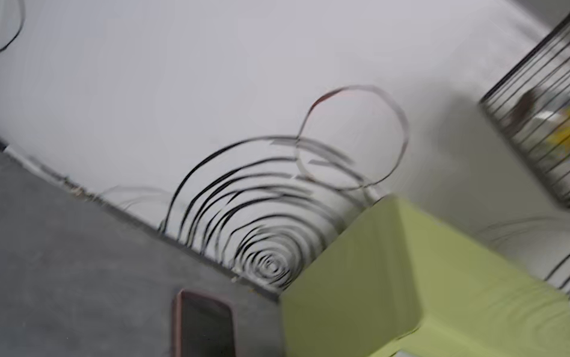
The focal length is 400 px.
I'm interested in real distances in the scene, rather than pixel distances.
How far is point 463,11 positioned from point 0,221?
0.482 meters

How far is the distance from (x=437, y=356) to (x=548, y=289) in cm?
21.5

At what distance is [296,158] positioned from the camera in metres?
0.493

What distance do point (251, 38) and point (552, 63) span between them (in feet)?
0.833

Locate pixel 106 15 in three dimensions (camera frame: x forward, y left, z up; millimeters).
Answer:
(402, 183, 155)

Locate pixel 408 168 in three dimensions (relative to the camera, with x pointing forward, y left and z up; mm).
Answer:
(508, -134, 7)

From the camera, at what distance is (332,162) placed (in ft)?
1.641

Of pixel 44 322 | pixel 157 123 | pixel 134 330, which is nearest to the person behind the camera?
pixel 44 322

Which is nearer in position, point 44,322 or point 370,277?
point 44,322

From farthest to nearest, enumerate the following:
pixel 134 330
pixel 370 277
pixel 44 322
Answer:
1. pixel 370 277
2. pixel 134 330
3. pixel 44 322

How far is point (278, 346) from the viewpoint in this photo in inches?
18.94

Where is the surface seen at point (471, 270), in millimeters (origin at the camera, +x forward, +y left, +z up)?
(441, -178, -88)

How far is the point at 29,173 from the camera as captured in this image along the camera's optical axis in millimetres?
423

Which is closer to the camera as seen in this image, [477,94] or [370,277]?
[370,277]

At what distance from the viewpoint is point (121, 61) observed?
1.388 feet

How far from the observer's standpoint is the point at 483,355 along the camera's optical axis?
38.5 cm

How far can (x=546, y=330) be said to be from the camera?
0.463m

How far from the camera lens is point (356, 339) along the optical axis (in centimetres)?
40.1

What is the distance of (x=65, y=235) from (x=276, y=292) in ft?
0.990

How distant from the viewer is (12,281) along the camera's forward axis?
324 millimetres

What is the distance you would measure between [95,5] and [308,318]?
39.3 cm

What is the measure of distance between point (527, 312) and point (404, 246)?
16.0 centimetres

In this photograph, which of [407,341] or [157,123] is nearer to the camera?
[407,341]
